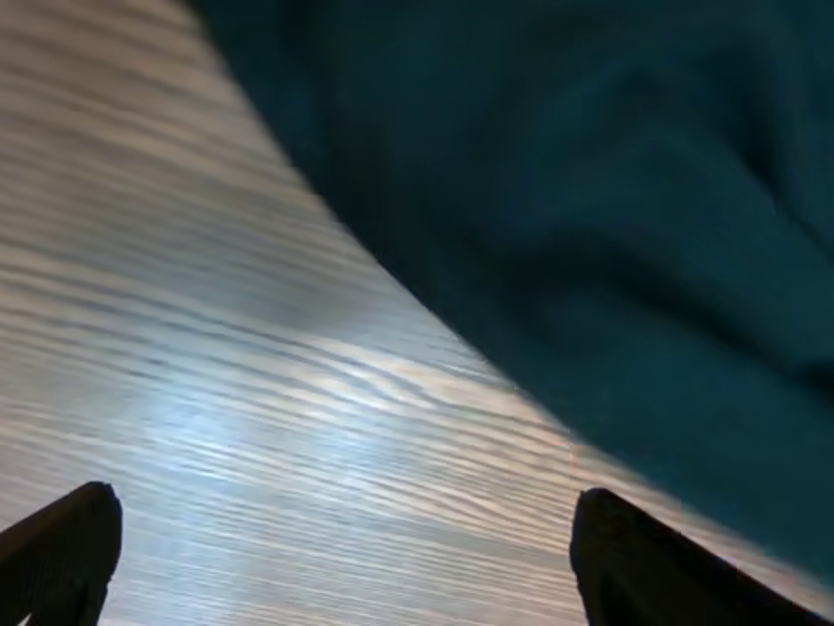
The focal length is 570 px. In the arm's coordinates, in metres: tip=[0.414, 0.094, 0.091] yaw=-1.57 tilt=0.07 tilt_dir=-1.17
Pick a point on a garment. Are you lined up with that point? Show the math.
Garment: pixel (603, 164)
Going straight down, the gripper lands at: (326, 293)
Offset right in the image ≈ 0.084 m
Offset up in the image ≈ 0.042 m
Image right, in the arm's axes = (cos(yaw), sin(yaw)) = (cos(-1.57), sin(-1.57)) = (0.001, -1.000)
Image up, in the arm's axes = (-sin(yaw), cos(yaw)) = (1.000, 0.001)
Move = offset right * image right + offset up * image up = 0.084 * (0.001, -1.000) + 0.042 * (1.000, 0.001) = (0.042, -0.084) m
Goal = tip + move = (0.414, 0.094) + (0.042, -0.084) = (0.456, 0.010) m
Distance to move = sqrt(0.042^2 + (-0.084)^2) = 0.094 m
Lined up (within 0.02 m)? 0.094 >= 0.02, so no
